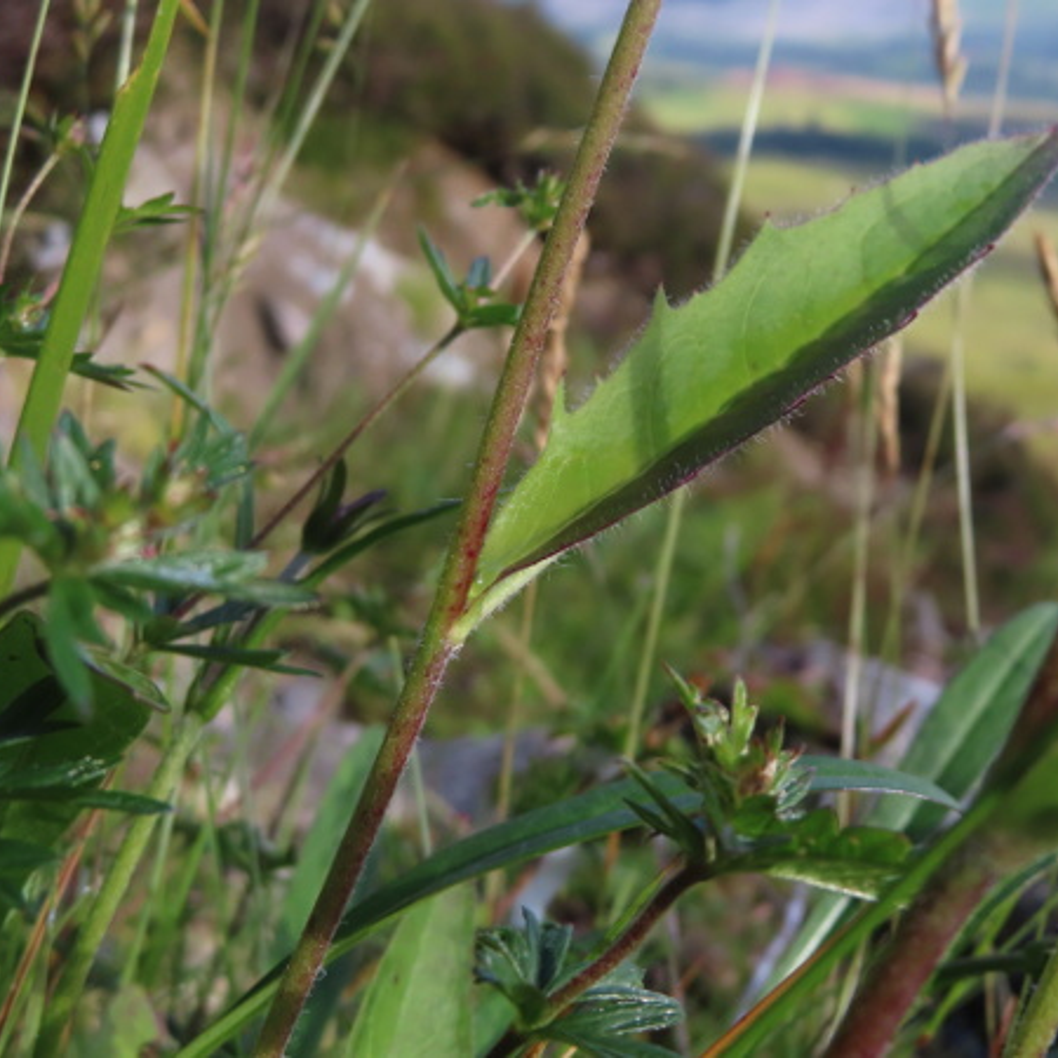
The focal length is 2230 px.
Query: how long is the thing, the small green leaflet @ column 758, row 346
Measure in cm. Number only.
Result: 6.8
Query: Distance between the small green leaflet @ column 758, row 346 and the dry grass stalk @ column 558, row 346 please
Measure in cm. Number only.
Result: 9.0
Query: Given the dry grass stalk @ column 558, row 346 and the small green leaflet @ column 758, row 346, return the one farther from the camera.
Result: dry grass stalk
